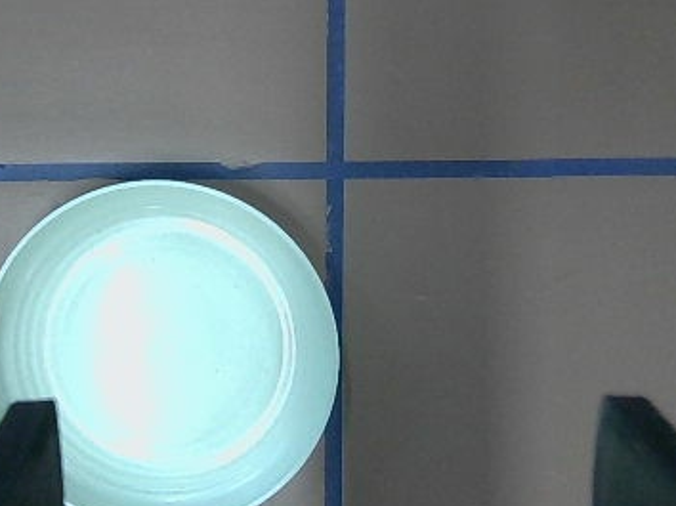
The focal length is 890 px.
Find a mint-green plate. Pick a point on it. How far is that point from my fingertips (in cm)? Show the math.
Where the fingertips would meet: at (325, 425), depth ≈ 15.9 cm
Mint-green plate: at (155, 308), depth ≈ 50.7 cm
Forward = object depth - fingertip depth = 50.7 - 15.9 = 34.8 cm
Right of the fingertips ≈ -7.1 cm
Down from the fingertips ≈ 1.8 cm
Total distance = √(forward² + right² + down²) = √(34.8² + (-7.1)² + 1.8²) = 35.6 cm
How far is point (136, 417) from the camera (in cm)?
51.4
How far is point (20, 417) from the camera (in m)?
0.136
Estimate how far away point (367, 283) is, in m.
0.509
